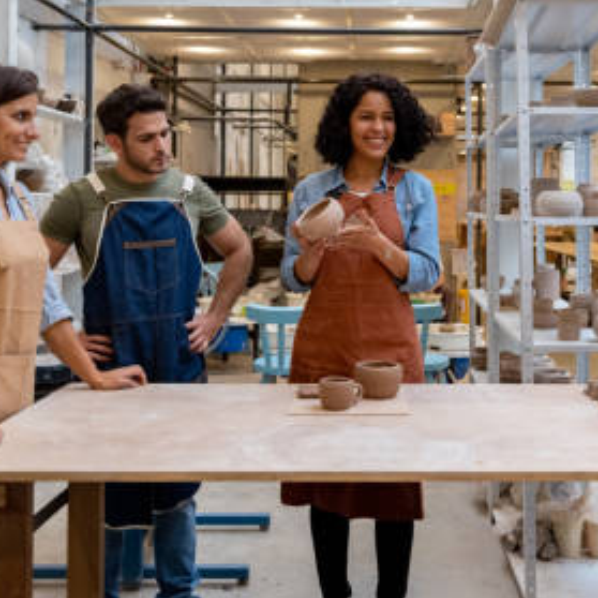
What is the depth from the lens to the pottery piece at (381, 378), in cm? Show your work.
Edges: (352, 377), (403, 377)
True span across the view ~ 12.8 cm
Span in pixels = 403 - 352 = 51 px
Focal length ~ 840 px
Depth = focal length * true span / span in pixels = 840 * 12.8 / 51 = 210.8 cm
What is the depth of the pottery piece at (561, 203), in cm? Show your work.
Edges: (533, 203), (583, 203)
True span across the view ~ 18.2 cm
Span in pixels = 583 - 533 = 50 px
Depth = focal length * true span / span in pixels = 840 * 18.2 / 50 = 305.8 cm
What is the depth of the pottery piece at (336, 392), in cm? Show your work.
Edges: (318, 393), (361, 393)
True span across the view ~ 10.3 cm
Span in pixels = 361 - 318 = 43 px
Depth = focal length * true span / span in pixels = 840 * 10.3 / 43 = 201.2 cm
